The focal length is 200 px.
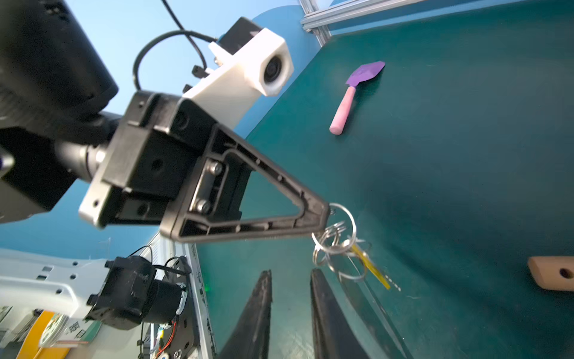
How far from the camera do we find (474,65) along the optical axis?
1.042ft

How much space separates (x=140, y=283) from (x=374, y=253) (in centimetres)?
37.0

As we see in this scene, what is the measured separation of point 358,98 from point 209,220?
41.2 cm

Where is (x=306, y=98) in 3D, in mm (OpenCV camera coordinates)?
(48, -170, 558)

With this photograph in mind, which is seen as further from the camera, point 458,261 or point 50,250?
point 50,250

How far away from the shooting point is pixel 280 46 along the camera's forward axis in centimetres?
13.3

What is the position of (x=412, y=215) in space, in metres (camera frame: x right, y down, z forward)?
(0.155, 0.061, 0.254)

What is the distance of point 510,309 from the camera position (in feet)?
0.566

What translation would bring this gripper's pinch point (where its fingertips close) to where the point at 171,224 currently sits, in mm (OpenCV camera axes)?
(-58, -22, 7)

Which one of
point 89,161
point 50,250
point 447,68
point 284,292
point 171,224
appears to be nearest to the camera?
point 171,224

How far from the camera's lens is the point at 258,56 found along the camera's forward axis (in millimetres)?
129

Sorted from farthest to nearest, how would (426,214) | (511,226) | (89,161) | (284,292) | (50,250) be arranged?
(50,250) > (284,292) > (426,214) > (511,226) > (89,161)

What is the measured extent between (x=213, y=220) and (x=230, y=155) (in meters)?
0.033

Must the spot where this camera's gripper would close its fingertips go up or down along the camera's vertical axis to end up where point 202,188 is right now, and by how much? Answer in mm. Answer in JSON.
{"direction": "up", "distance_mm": 39}

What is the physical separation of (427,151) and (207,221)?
0.304 metres

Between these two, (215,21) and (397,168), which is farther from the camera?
(215,21)

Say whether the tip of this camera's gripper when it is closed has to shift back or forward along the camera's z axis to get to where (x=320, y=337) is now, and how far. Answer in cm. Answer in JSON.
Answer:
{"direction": "back", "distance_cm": 2.1}

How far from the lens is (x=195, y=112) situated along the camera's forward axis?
99 millimetres

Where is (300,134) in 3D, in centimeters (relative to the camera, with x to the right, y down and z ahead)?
(2.6, -6.7, 48.6)

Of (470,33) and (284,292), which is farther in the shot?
(470,33)

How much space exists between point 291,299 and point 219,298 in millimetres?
157

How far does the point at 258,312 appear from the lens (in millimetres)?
67

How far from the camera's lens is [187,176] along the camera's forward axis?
0.107 meters

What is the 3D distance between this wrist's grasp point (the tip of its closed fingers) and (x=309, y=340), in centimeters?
21.4

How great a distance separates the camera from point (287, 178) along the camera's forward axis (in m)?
0.110

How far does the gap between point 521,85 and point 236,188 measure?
38.0cm

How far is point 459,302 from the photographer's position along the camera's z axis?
0.192 meters
